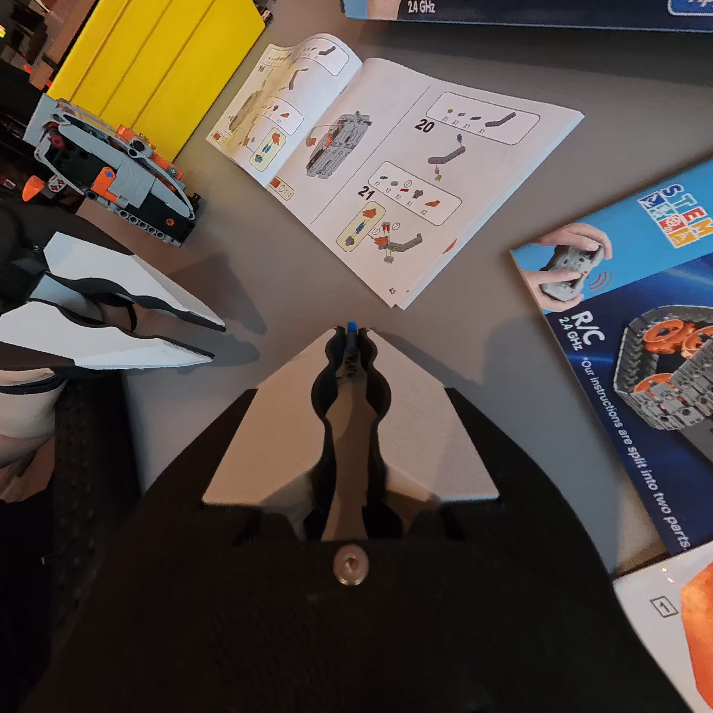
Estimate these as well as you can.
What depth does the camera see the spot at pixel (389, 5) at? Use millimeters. Roughly 196 millimeters from the viewpoint.
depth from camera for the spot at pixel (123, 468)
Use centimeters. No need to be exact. Estimated at 24 centimeters.
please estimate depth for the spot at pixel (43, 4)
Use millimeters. It's about 1668 millimeters away.
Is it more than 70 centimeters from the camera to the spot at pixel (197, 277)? No.
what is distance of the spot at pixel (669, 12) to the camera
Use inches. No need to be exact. Roughly 4 inches from the viewpoint.
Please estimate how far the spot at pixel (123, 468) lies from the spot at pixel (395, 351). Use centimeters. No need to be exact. roughly 25 centimeters
